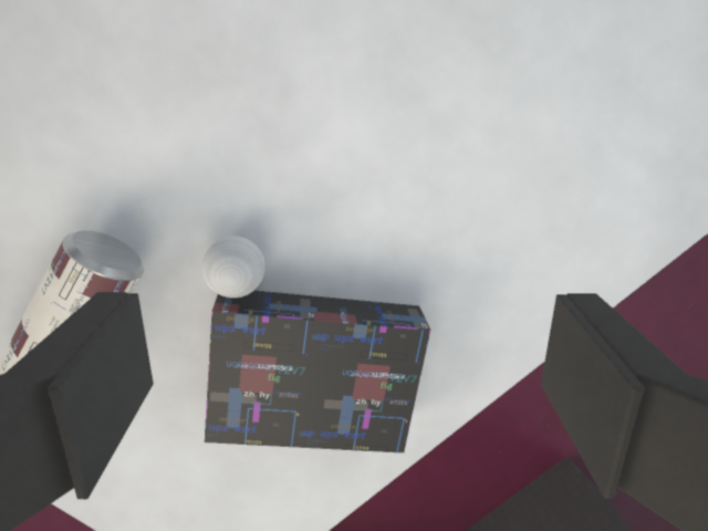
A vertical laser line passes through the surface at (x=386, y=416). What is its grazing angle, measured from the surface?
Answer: 90°
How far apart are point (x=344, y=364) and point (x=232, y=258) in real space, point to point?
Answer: 0.111 m
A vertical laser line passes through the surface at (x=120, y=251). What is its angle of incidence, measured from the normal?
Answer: 90°
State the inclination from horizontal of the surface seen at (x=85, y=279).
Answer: 0°
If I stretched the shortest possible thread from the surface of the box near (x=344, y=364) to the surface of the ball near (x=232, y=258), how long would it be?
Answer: 0.004 m
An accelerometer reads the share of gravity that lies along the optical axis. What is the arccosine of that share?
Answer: 22°
